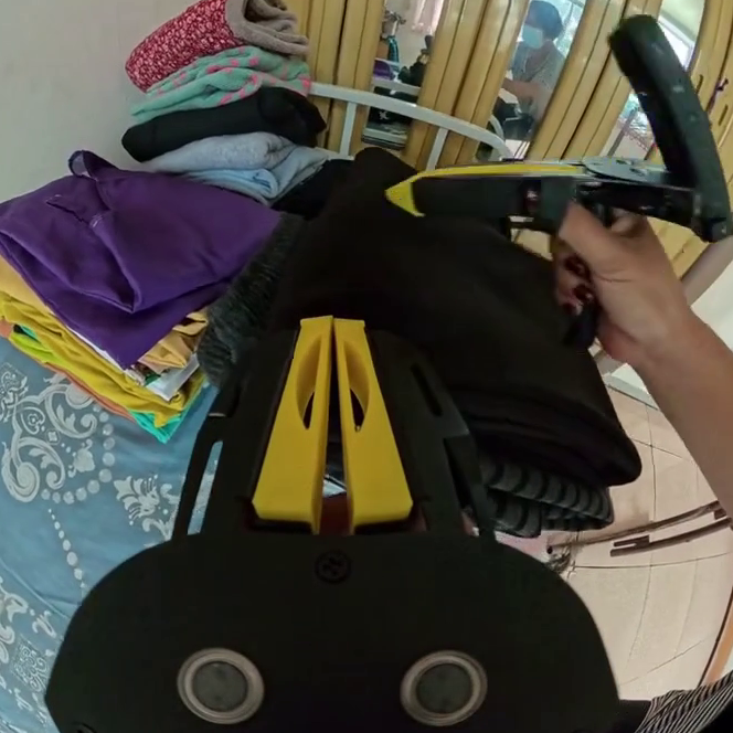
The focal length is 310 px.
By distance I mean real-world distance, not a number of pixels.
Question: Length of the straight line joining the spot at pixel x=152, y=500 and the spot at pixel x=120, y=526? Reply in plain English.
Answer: Measured in 3D, the distance from the spot at pixel x=152, y=500 to the spot at pixel x=120, y=526 is 2.5 inches.

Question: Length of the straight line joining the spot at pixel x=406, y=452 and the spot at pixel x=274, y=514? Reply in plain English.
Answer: Measured in 3D, the distance from the spot at pixel x=406, y=452 to the spot at pixel x=274, y=514 is 1.4 inches.

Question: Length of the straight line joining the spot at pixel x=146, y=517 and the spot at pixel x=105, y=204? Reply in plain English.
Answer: Measured in 3D, the distance from the spot at pixel x=146, y=517 to the spot at pixel x=105, y=204 is 16.8 inches.

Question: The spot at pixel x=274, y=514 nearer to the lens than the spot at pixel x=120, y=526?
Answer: Yes.

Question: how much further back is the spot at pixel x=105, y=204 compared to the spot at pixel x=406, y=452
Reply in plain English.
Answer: The depth offset of the spot at pixel x=105, y=204 relative to the spot at pixel x=406, y=452 is 8.0 inches.

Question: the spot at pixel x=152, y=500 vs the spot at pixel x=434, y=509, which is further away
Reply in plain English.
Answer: Checking the spot at pixel x=152, y=500 against the spot at pixel x=434, y=509, the farther from the camera turns out to be the spot at pixel x=152, y=500.

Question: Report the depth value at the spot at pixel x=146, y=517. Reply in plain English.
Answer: Measured from the camera, the spot at pixel x=146, y=517 is 12.9 inches away.

